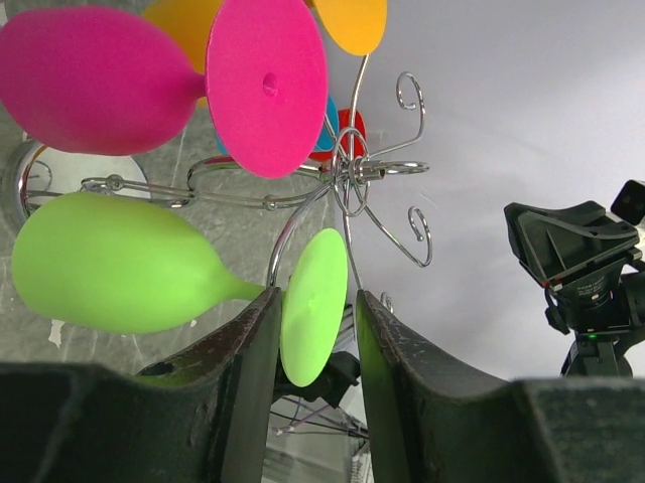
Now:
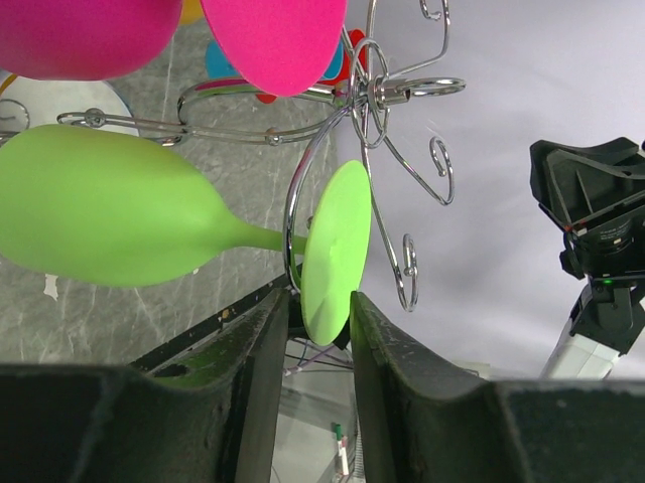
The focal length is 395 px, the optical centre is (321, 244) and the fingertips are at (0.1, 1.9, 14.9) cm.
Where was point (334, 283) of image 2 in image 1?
[313, 331]
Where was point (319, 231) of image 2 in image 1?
[298, 287]
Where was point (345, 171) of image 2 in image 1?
[322, 236]
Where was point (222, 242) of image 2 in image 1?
[218, 295]
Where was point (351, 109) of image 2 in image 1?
[333, 184]
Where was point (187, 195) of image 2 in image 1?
[189, 253]
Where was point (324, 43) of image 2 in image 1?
[306, 136]
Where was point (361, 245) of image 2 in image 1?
[338, 300]
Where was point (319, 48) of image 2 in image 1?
[303, 140]
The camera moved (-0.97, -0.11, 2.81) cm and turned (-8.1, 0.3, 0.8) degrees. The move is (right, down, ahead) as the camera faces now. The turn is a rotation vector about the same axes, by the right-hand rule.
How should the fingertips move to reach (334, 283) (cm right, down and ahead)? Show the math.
Match in image 1: (313, 331)
Lens distortion: small
Corrected for the turn = (313, 331) rotated by (8.1, -0.3, -0.8) degrees = (312, 274)
Shift in x = 312 - 334 = -22 px
Pixels from centre = 312 - 321 = -9 px
Depth = (focal length * move right - pixels from centre * move ahead) / shift = (395 * (-0.97) - (-9) * 2.81) / (-22) = (-383.15 - (-25.29)) / (-22) = -357.86 / (-22) = 16.3 cm
Right of the camera = (x - centre x) * depth / focal length = (334 - 321) * 16.3 / 395 = 0.5 cm
Down from the camera = (y - centre y) * depth / focal length = (283 - 244) * 16.3 / 395 = 1.6 cm
Offset = (right, down, depth) - fingertips = (0.5, 1.6, 16.3) - (0.1, 1.9, 14.9) = (0.4, -0.3, 1.4) cm
Would closing now pinch that exact spot? maybe
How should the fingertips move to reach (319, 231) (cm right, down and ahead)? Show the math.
Match in image 1: (298, 287)
Lens distortion: small
Corrected for the turn = (298, 287) rotated by (8.1, -0.3, -0.8) degrees = (296, 231)
Shift in x = 296 - 319 = -23 px
Pixels from centre = 296 - 321 = -25 px
Depth = (focal length * move right - pixels from centre * move ahead) / shift = (395 * (-0.97) - (-25) * 2.81) / (-23) = (-383.15 - (-70.25)) / (-23) = -312.9 / (-23) = 13.6 cm
Right of the camera = (x - centre x) * depth / focal length = (319 - 321) * 13.6 / 395 = -0.1 cm
Down from the camera = (y - centre y) * depth / focal length = (231 - 244) * 13.6 / 395 = -0.4 cm
Offset = (right, down, depth) - fingertips = (-0.1, -0.4, 13.6) - (0.1, 1.9, 14.9) = (-0.2, -2.3, -1.3) cm
Would closing now pinch that exact spot? no
